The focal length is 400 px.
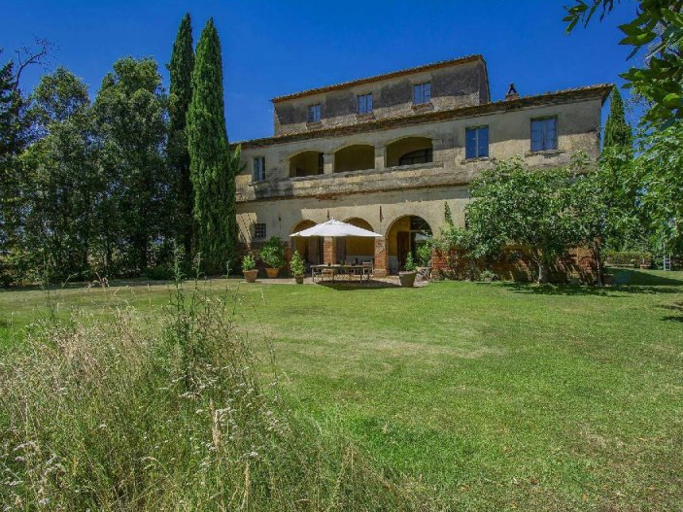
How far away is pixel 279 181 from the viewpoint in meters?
23.5

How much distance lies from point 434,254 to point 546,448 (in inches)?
609

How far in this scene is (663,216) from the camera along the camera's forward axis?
7.42 meters

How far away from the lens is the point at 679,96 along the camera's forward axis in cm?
202

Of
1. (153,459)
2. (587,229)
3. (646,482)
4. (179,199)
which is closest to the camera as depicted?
(153,459)

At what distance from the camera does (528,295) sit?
41.1 ft

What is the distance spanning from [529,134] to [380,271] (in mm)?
9443

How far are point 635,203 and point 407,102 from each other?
15.6 metres

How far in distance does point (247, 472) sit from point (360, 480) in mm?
851

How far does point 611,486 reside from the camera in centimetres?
278

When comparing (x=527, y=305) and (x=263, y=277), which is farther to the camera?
(x=263, y=277)

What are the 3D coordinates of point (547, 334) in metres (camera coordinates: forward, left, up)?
(7.27, -3.83, -1.46)

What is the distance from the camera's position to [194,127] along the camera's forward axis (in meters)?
21.4

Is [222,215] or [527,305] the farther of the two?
[222,215]

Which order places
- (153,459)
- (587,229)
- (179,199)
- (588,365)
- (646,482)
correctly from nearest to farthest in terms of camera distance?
(153,459), (646,482), (588,365), (587,229), (179,199)

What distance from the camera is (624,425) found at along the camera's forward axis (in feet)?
11.9

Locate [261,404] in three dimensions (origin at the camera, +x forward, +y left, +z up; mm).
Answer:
(2941, 589, -1102)

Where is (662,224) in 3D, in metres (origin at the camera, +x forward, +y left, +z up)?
(7.39, -6.10, 0.59)

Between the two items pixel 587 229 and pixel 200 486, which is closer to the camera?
pixel 200 486

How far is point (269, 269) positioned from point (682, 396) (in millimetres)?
18495

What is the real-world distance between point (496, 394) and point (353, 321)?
471cm

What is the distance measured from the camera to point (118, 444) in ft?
8.23

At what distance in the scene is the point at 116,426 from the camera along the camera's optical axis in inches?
102
